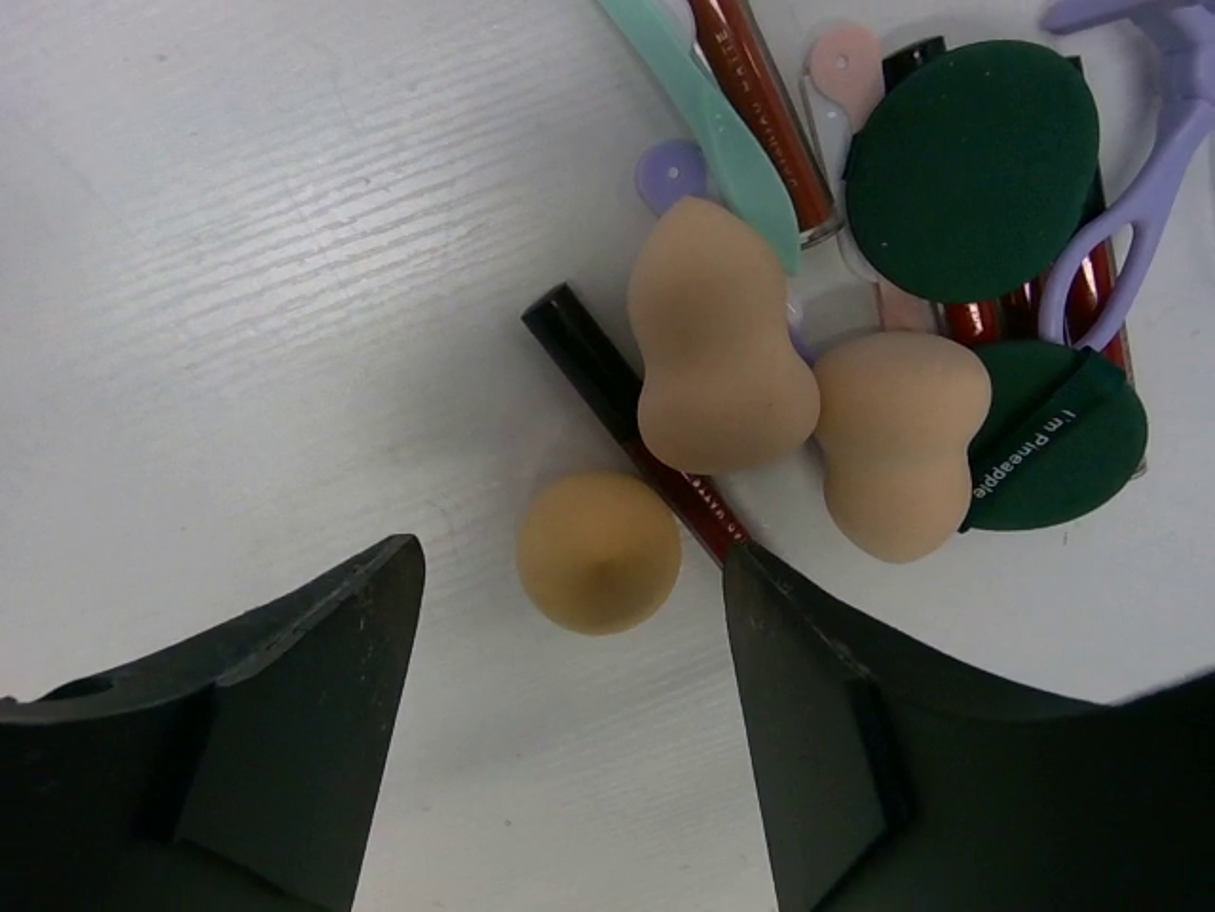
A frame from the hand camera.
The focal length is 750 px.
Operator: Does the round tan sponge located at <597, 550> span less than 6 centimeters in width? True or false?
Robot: True.
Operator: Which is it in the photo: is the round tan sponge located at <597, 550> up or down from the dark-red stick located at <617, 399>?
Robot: Down.
